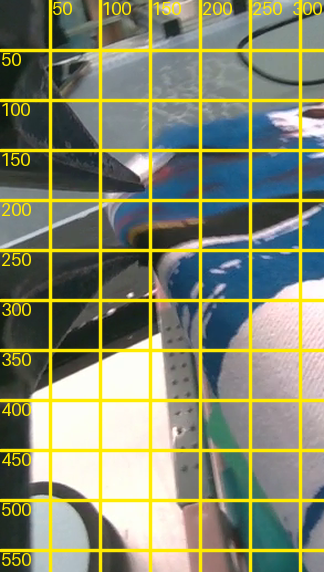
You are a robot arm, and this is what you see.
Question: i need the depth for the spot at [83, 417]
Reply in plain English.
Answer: About 281 mm.

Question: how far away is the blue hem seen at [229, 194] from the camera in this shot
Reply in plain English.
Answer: 152 mm, roughly.

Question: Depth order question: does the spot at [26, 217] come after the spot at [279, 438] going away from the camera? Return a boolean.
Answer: True

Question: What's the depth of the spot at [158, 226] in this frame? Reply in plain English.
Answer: Its depth is about 144 mm.

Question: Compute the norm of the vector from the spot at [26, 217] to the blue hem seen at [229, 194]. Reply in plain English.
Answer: ~321 mm

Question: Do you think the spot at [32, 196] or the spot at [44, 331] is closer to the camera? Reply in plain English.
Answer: The spot at [44, 331] is closer.

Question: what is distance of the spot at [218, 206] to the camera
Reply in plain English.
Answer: 147 mm from the camera.

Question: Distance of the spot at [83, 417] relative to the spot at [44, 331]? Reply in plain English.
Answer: Somewhere around 210 mm.

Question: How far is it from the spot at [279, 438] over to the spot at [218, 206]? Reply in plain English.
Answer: Close to 76 mm.

